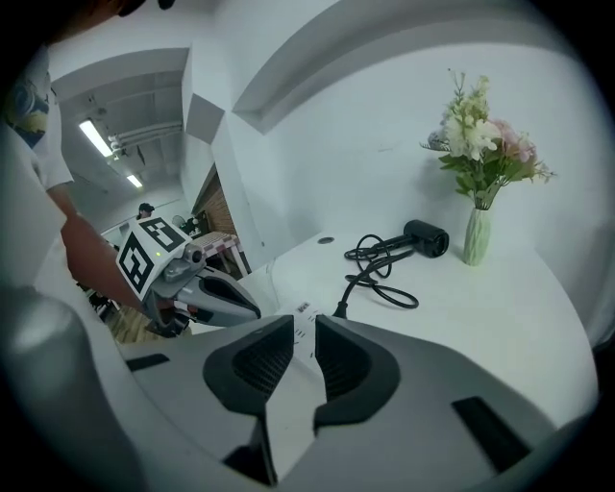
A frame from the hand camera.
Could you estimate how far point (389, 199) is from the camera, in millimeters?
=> 433 mm.
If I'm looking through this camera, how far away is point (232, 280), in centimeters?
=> The camera is 21.4 cm from point (232, 280).
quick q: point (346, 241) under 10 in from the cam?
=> No
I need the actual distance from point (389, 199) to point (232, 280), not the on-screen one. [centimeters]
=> approx 49.3 cm
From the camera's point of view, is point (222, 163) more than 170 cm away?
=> No
